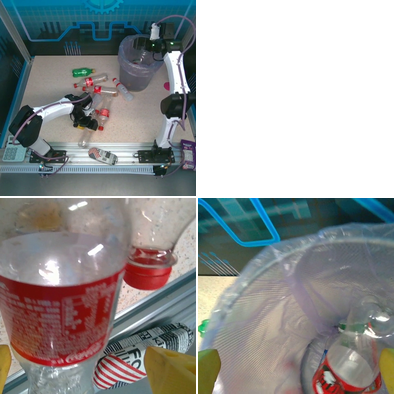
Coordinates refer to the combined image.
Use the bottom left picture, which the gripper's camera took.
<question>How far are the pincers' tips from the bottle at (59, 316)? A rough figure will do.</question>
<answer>0.05 meters.</answer>
